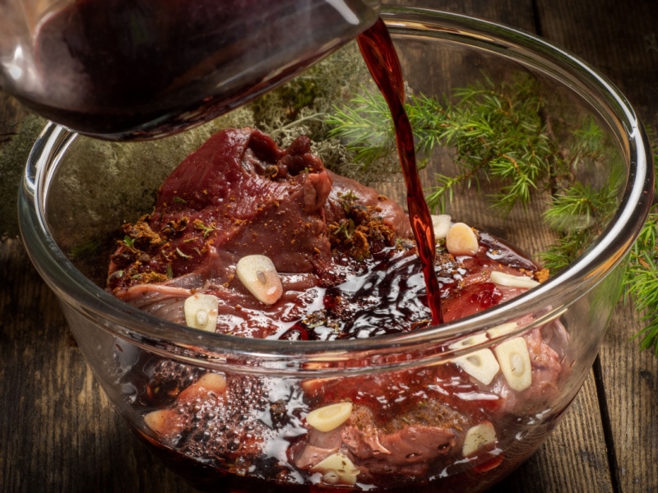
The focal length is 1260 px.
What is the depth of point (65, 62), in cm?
43.3
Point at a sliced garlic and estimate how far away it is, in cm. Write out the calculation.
Position in the image: (515, 362)
Endpoints: (508, 340), (522, 390)
Apparent size = √((522 - 508)² + (390 - 340)²) = 52 px
Actual size ≈ 2.1 cm
Depth = focal length × actual size / apparent size = 1260 × 2.1 / 52 = 50.9 cm
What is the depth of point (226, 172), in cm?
61.2
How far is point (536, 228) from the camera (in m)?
0.655
